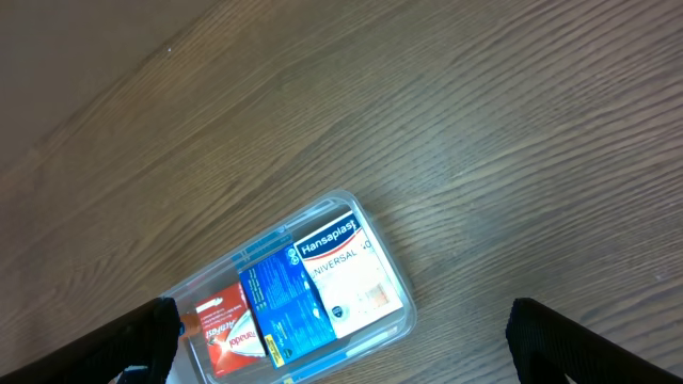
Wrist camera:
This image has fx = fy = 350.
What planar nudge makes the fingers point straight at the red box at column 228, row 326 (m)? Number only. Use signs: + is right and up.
[-0.127, -0.234]
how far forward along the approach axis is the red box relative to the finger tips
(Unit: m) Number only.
0.221
